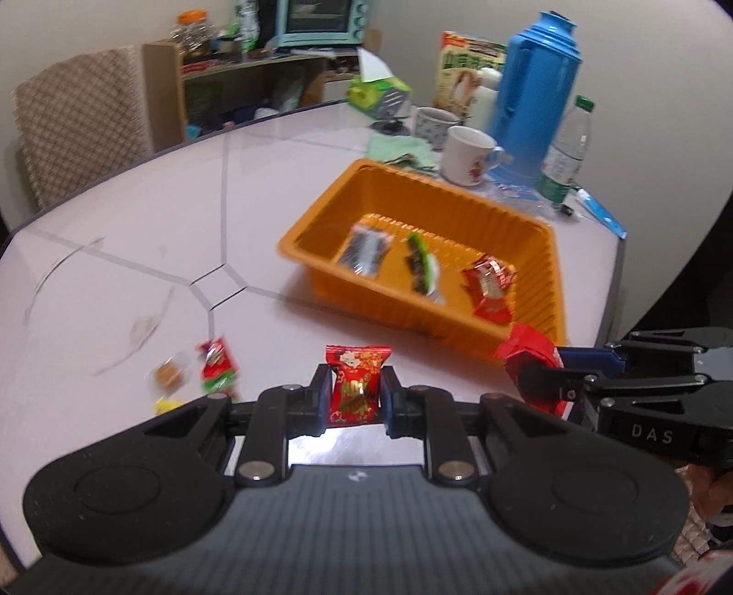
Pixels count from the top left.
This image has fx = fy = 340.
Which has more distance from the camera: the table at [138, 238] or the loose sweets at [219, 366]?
the table
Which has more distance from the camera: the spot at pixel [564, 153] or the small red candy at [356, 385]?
the spot at pixel [564, 153]
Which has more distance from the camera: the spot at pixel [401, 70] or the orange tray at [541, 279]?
the spot at pixel [401, 70]
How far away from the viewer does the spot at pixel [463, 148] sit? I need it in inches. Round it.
19 in
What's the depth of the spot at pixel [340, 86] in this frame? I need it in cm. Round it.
124 cm
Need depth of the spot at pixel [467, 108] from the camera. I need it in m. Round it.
0.69 m
